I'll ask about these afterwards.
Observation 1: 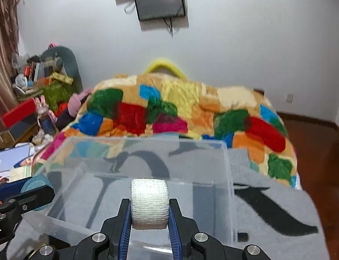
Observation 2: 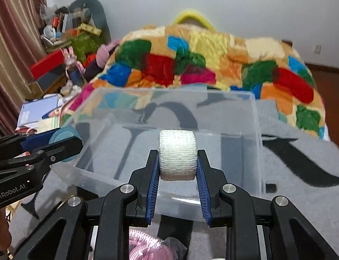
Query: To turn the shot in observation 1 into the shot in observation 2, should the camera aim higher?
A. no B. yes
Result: A.
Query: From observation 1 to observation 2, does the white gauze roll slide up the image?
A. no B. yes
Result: B.
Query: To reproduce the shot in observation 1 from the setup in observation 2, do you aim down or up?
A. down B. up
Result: B.
